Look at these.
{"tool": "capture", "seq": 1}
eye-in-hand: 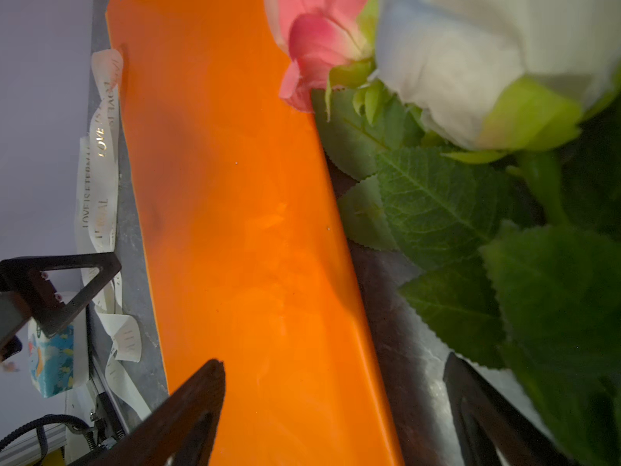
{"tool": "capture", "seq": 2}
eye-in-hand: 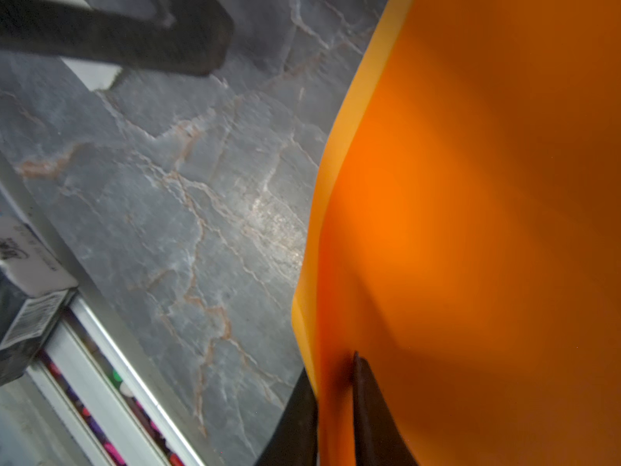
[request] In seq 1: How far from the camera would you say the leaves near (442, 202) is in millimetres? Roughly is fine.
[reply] Approximately 93 millimeters.
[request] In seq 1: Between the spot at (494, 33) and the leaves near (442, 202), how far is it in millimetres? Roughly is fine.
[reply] Approximately 52 millimeters.
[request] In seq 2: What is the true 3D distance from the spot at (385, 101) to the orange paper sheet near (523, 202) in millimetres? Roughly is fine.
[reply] Approximately 53 millimeters.
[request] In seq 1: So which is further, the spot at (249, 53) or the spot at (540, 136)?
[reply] The spot at (249, 53).
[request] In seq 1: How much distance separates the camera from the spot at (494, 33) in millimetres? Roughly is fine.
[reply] Approximately 51 millimeters.
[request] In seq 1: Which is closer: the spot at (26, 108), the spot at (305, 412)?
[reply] The spot at (305, 412).
